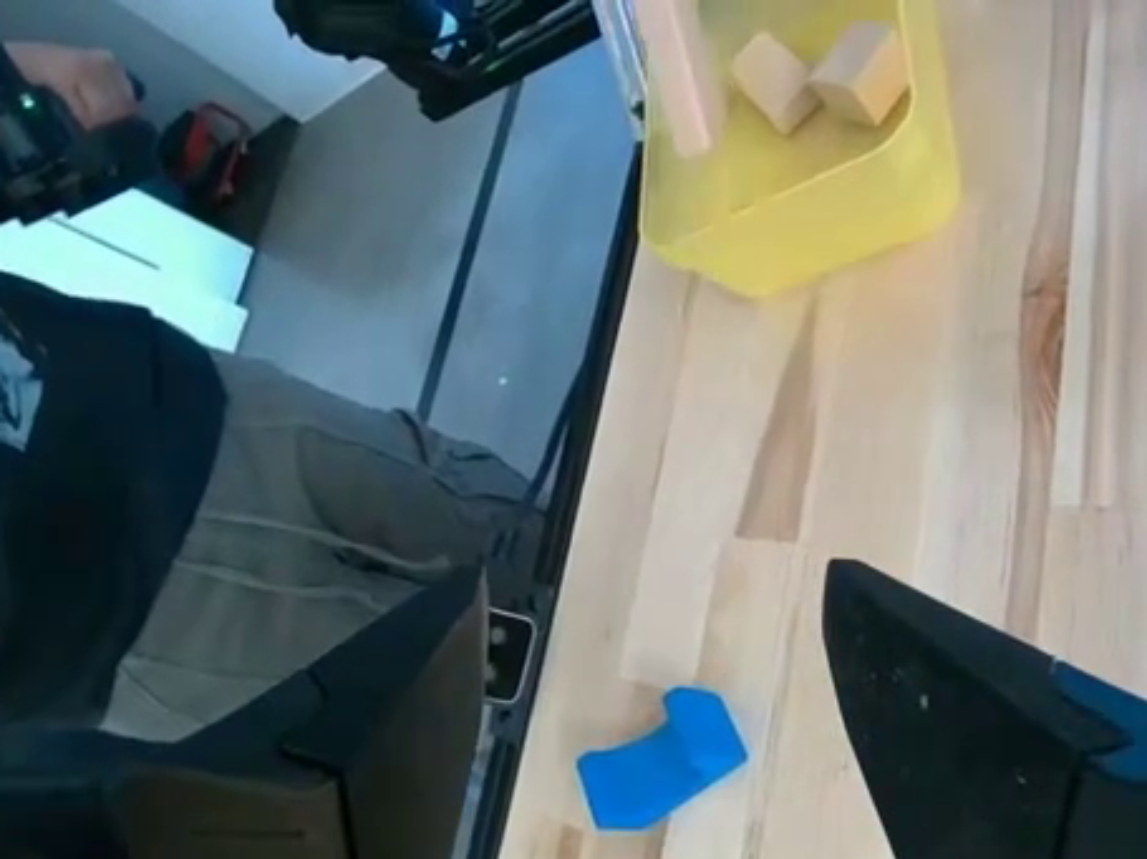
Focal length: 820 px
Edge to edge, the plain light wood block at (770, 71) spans 3.0 cm.
